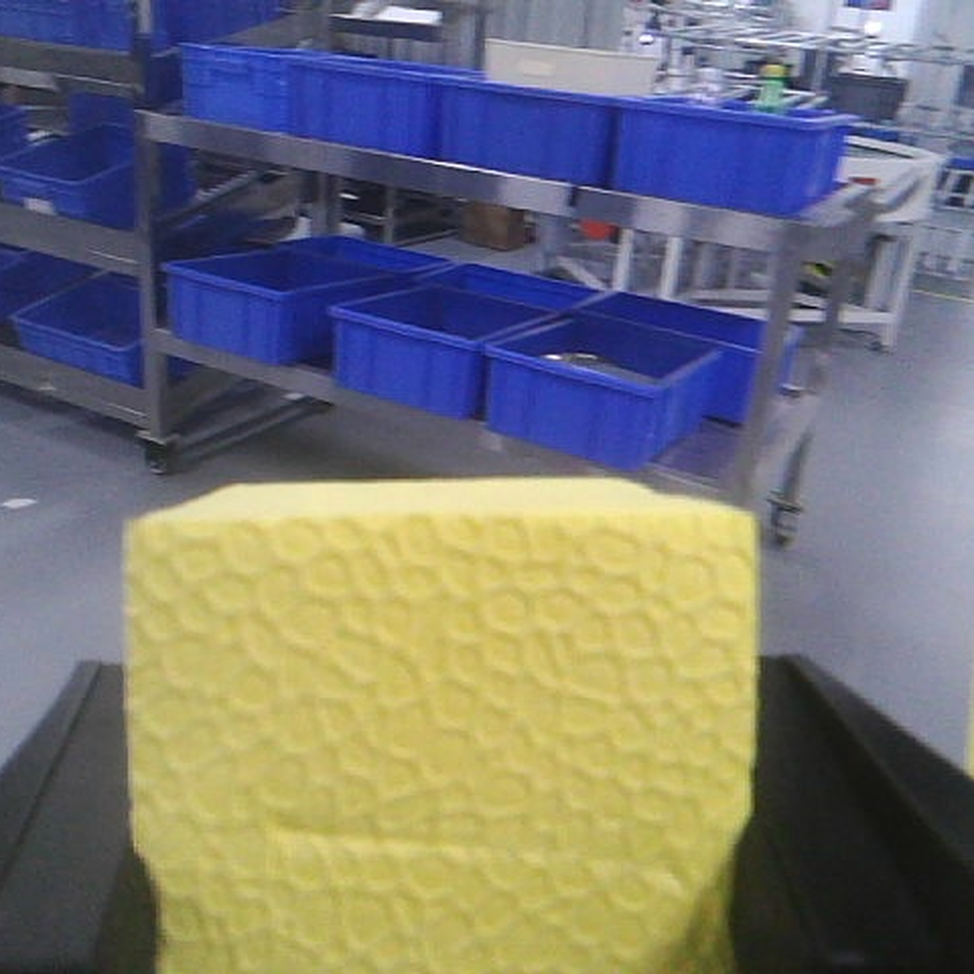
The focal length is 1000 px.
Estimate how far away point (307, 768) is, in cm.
8.3
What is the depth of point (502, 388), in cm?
198.0
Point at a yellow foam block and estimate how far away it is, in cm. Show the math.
Pixel: (443, 589)
Endpoints: (126, 725), (755, 725)
Size in the image = 755 - 126 = 629 px
True size ≈ 5.3 cm
Depth = focal length * true size / size in the image = 1000 * 5.3 / 629 = 8.4 cm
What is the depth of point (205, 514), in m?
0.081
